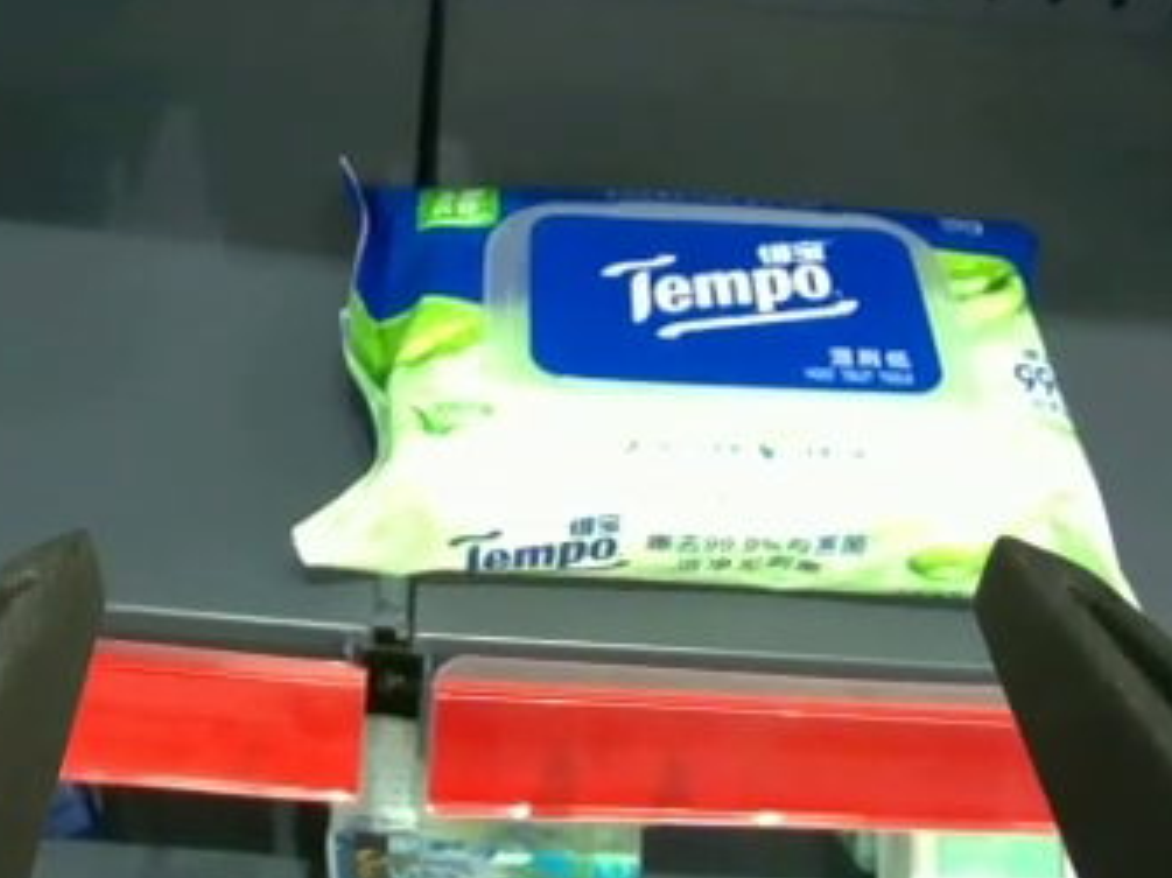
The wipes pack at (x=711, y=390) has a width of 10.3 cm.
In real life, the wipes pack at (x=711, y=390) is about 17.5 cm long.
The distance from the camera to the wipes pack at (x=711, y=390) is 27.1 cm.
